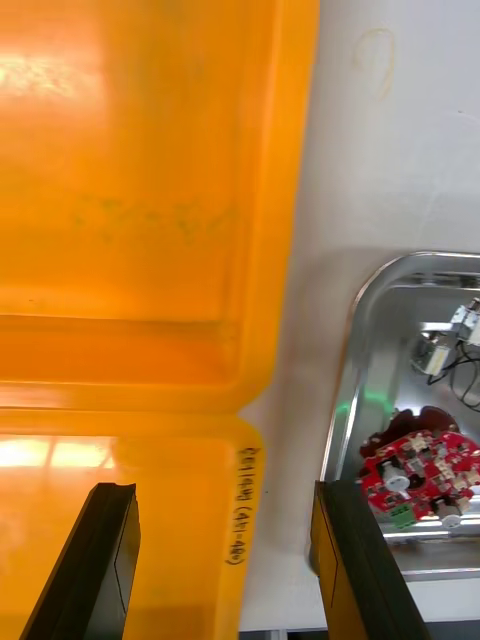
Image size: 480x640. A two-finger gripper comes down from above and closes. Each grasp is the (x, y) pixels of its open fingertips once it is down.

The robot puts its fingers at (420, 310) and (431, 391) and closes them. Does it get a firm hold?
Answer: Yes

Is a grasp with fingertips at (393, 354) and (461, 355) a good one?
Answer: Yes

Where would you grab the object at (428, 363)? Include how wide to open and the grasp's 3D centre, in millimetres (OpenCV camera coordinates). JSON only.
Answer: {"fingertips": [[406, 349], [449, 356]], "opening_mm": 33, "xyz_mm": [133, 29, 263]}

